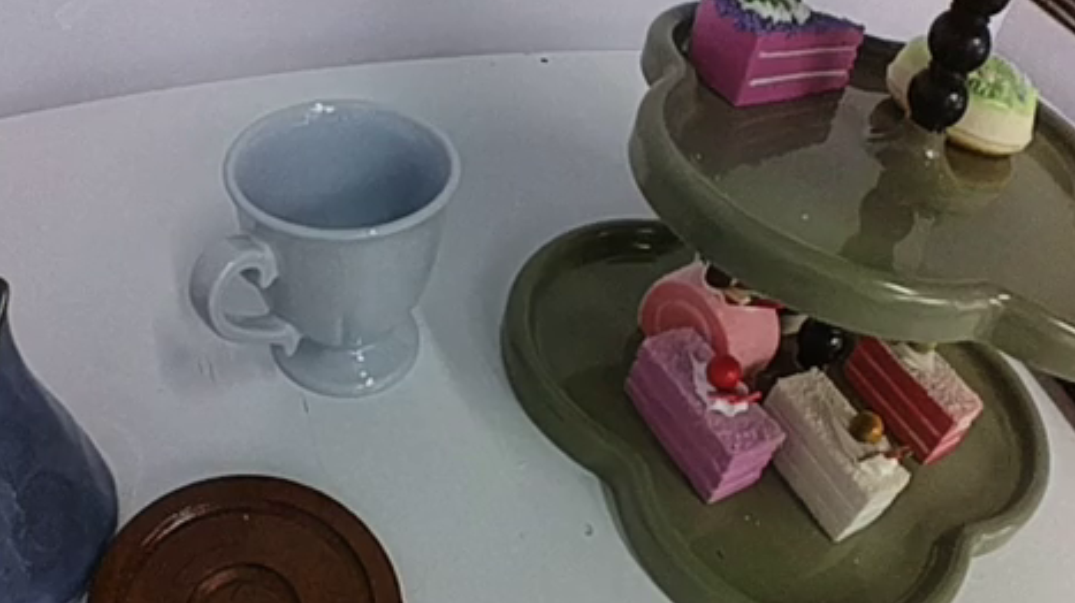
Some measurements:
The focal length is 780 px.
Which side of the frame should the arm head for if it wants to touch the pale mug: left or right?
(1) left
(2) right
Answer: 1
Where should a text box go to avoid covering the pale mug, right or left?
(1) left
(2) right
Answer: 2
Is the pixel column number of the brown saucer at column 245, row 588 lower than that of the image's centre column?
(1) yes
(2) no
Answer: 1
